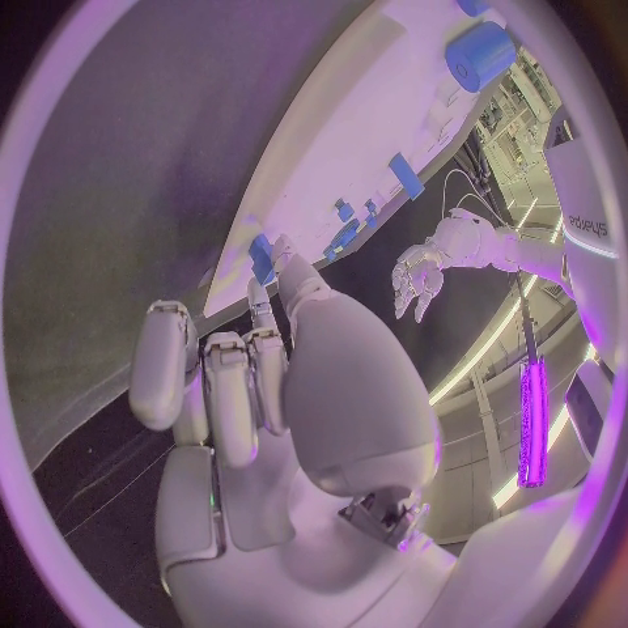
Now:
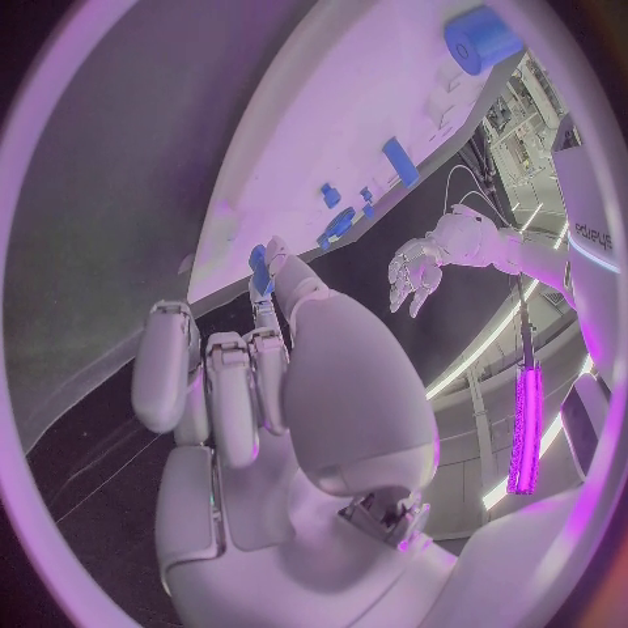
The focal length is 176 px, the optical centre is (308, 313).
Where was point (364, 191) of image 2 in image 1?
[368, 203]
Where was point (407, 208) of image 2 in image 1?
[406, 215]
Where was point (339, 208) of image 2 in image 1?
[347, 221]
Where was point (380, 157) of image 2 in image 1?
[385, 172]
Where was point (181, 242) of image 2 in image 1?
[204, 257]
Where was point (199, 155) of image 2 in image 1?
[230, 172]
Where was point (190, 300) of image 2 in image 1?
[206, 312]
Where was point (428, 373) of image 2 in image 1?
[433, 377]
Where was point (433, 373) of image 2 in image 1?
[438, 377]
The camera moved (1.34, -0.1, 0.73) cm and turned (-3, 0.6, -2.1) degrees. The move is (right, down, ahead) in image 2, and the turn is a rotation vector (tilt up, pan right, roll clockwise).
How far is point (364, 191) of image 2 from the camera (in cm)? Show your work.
In image 1: (368, 203)
Lens distortion: too large to triangulate
Depth ≈ 23.2 cm
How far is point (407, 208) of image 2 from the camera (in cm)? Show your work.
In image 1: (406, 215)
Lens distortion: too large to triangulate
Depth ≈ 69.1 cm
